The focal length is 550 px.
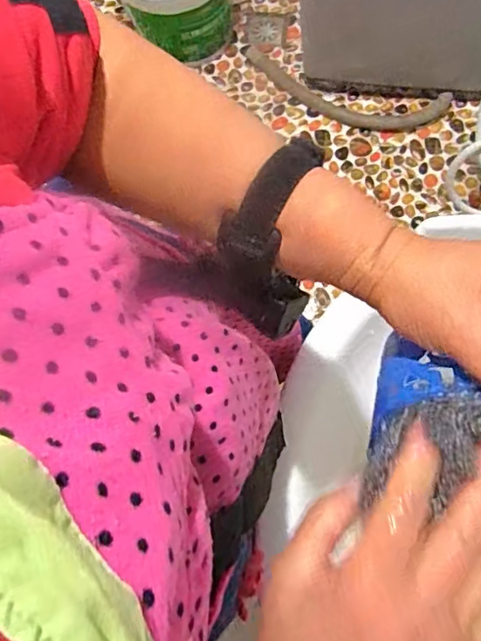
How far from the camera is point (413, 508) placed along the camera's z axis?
0.256 meters

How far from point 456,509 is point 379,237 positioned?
129 mm

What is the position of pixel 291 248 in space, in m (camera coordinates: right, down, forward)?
(0.029, -0.042, 0.296)

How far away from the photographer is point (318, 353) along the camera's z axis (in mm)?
600

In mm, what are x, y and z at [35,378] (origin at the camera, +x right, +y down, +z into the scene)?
(-61, 13, 191)

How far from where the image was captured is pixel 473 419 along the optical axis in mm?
249

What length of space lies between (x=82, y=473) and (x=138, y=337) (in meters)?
0.063

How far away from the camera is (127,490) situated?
0.636 feet

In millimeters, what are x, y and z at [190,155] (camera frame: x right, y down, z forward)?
(-26, -92, 294)

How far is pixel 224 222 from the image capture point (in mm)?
300

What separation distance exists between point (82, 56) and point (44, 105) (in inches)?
1.33

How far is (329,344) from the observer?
60.5 cm

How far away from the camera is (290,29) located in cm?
142.6

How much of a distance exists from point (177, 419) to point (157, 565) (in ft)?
0.194

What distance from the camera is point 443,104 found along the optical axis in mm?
1314

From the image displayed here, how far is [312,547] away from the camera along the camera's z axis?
0.281m
